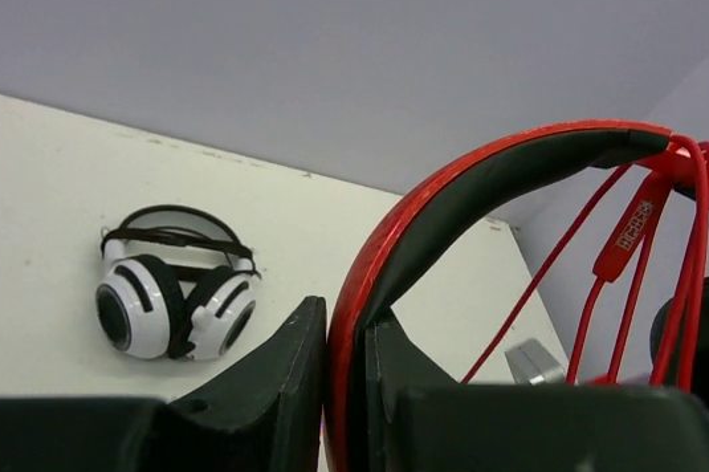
[request] Would turning the camera right swing it away from or toward the black ear cushion at pixel column 163, row 275?
[reply] away from
[request] If you had to point to where the black ear cushion at pixel column 163, row 275 is, would you point right or left of centre?
[reply] left
